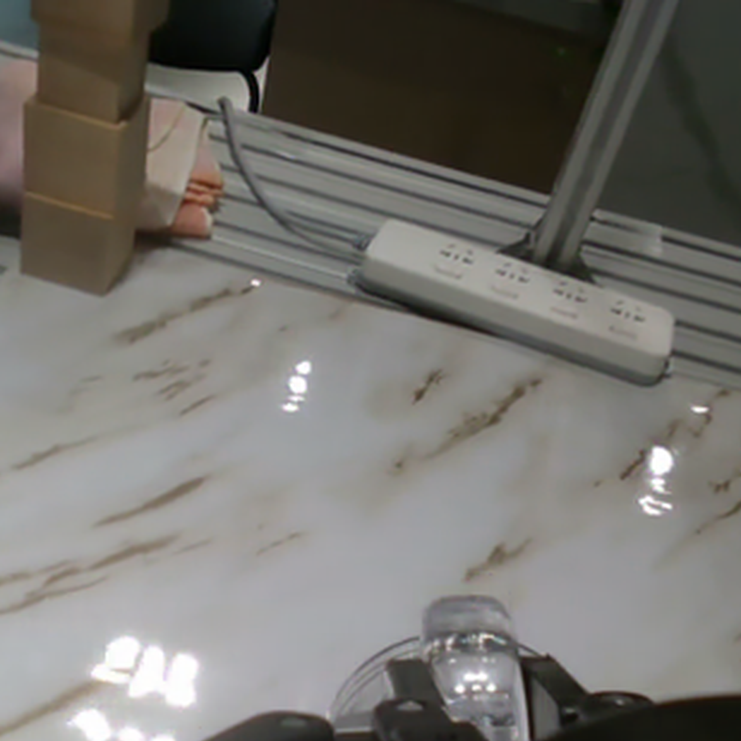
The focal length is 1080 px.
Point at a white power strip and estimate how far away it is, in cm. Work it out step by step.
Location: (574, 320)
Opposite edges: (368, 249), (670, 350)
Span in pixels = √((670 - 368)² + (350 - 249)²) = 318 px
Physical span ≈ 22.1 cm
Depth = focal length · physical span / span in pixels = 1080 · 22.1 / 318 = 75.1 cm
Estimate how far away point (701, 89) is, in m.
1.907
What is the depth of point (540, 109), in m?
2.219
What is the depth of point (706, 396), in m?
0.752
